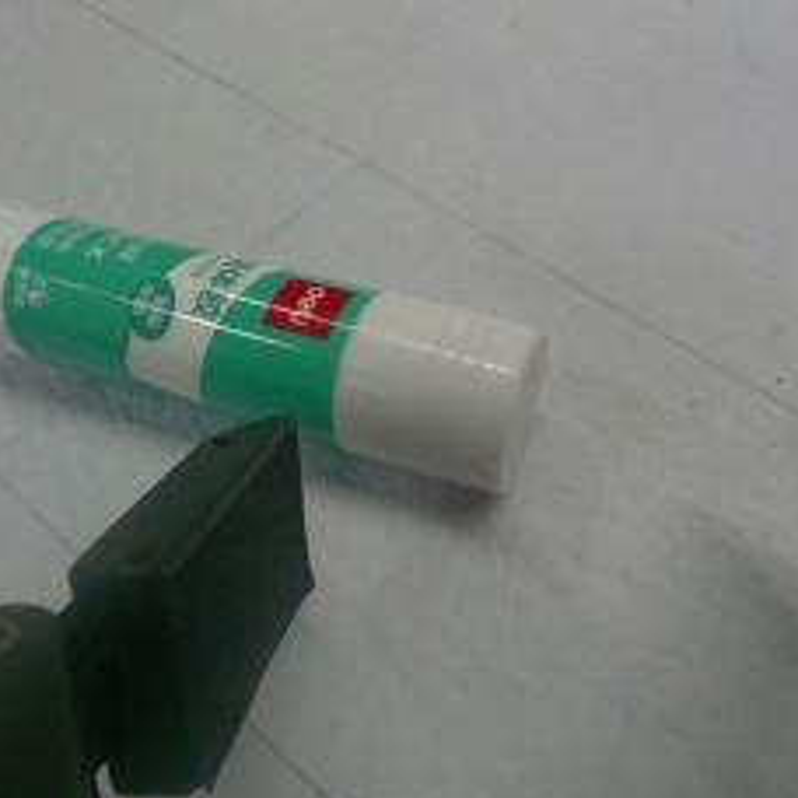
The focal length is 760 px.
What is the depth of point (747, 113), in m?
0.174
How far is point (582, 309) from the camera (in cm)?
14.5
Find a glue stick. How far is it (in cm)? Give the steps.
Location: (404, 376)
Edge pixels: (215, 408), (253, 262)
Apparent size = sqrt((253 - 215)^2 + (408 - 262)^2) = 151 px
True size ≈ 2.3 cm
Depth = focal length * true size / apparent size = 760 * 2.3 / 151 = 11.6 cm
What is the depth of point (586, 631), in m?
0.114
